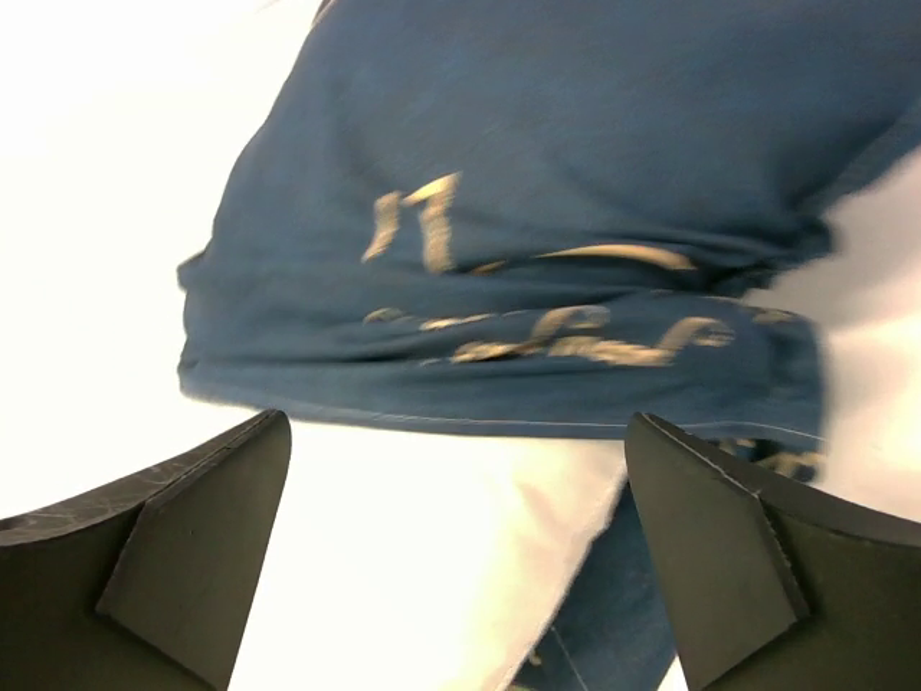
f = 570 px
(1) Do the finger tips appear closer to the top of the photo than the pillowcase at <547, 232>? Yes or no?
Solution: No.
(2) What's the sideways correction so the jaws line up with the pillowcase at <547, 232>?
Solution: Estimate: 0.031 m to the right.
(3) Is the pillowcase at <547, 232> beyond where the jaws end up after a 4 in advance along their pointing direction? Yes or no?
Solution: no
